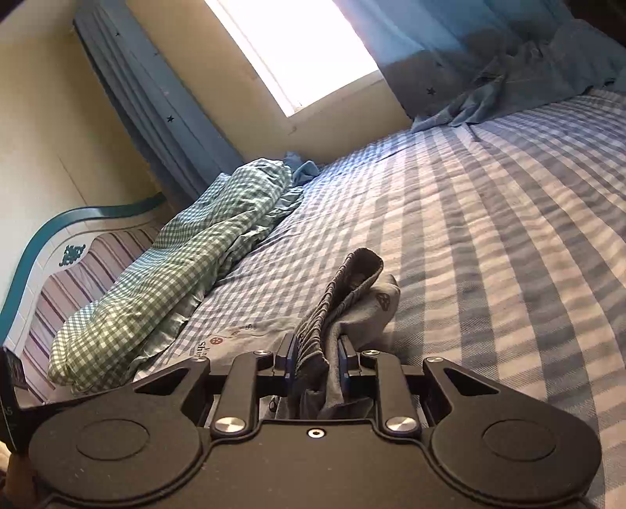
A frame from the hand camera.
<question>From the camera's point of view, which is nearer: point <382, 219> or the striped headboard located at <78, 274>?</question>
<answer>Point <382, 219></answer>
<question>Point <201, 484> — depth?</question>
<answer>0.038 meters</answer>
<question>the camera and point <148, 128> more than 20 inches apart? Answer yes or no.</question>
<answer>Yes</answer>
